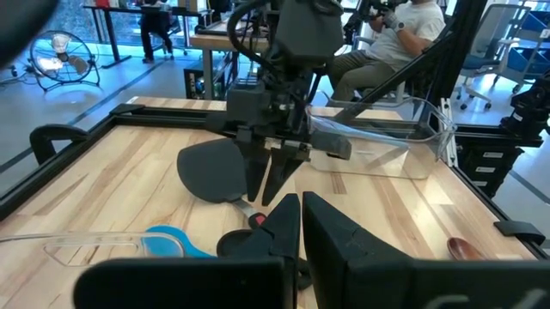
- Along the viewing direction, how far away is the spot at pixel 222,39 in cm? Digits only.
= 171.6
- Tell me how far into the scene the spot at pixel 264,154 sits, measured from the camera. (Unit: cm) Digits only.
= 34.7
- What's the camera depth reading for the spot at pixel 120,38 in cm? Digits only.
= 394.2
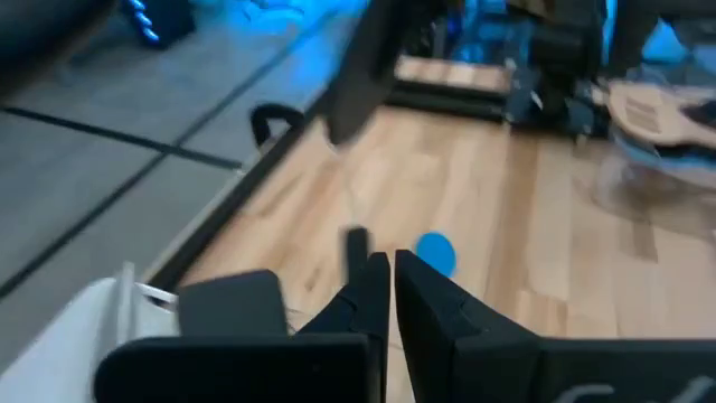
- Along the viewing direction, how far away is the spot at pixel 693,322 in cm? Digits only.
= 33.8
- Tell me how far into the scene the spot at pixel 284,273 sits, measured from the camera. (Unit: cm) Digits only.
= 41.3
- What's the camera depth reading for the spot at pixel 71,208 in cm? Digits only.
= 183.9
